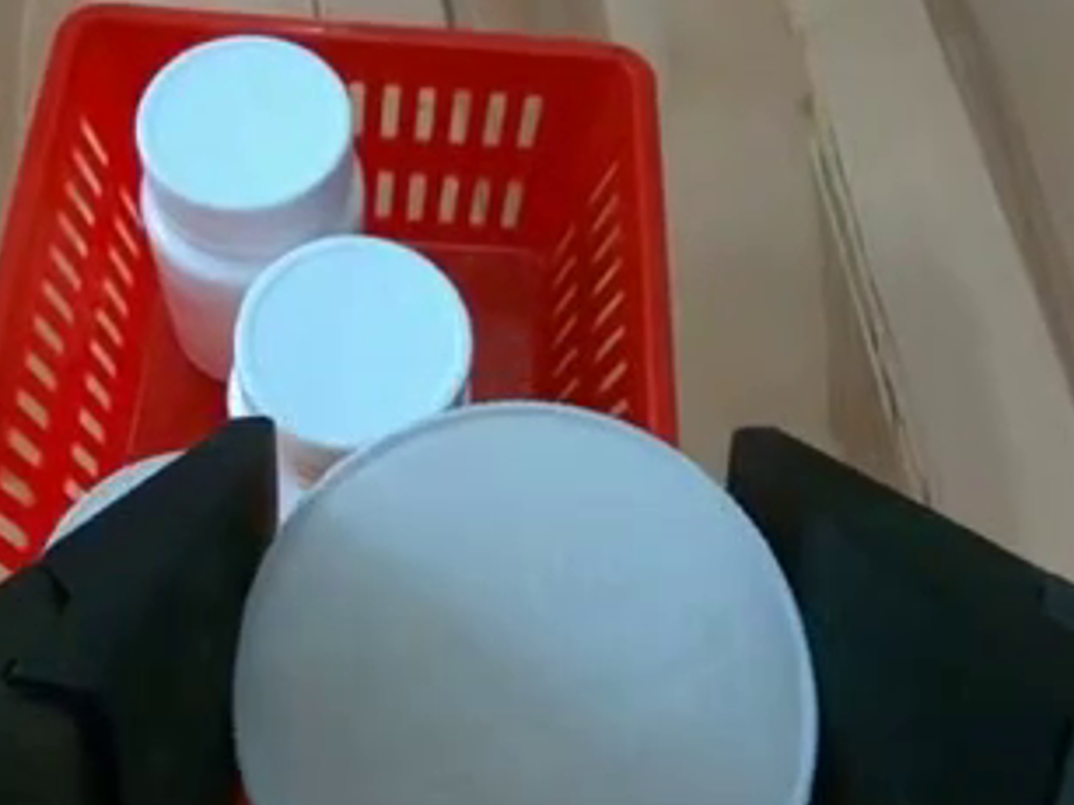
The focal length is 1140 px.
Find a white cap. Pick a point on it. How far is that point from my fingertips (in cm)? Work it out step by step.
Where the fingertips would meet: pixel (522, 489), depth ~ 11.0 cm
White cap: pixel (523, 680), depth ~ 7.7 cm
Ahead = object depth - fingertip depth = 7.7 - 11.0 = -3.3 cm
Right of the fingertips ~ -0.3 cm
Down from the fingertips ~ 0.7 cm
Total distance = sqrt(ahead**2 + right**2 + down**2) = sqrt((-3.3)**2 + (-0.3)**2 + 0.7**2) = 3.4 cm
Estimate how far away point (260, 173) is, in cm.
18.2
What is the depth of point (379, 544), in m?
0.079
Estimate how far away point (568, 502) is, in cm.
8.0
